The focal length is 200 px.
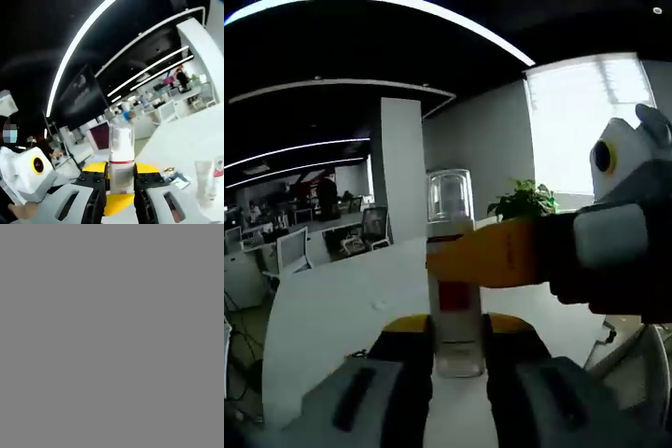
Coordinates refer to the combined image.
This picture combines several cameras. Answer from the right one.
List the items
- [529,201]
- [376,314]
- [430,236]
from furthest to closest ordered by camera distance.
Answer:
[529,201], [376,314], [430,236]

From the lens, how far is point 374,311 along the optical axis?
56.5 centimetres

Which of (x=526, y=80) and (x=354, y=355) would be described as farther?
(x=526, y=80)

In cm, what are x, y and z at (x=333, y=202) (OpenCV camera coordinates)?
(-250.1, -47.3, 376.2)

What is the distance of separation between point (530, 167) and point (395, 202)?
2.04 meters

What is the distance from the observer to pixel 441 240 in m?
0.09

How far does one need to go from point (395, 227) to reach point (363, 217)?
76.8cm

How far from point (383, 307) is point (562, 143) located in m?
2.54

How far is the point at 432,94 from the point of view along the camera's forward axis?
113.97 inches

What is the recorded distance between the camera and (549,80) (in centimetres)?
184.7

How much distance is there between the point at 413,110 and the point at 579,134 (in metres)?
2.56

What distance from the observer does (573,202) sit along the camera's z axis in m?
2.04

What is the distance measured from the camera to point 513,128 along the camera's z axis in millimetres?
2472

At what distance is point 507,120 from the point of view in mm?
2518

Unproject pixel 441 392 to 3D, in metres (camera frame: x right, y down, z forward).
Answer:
(-0.020, 0.327, 0.278)

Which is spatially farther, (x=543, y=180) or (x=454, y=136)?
(x=454, y=136)

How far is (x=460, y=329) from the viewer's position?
0.10 m
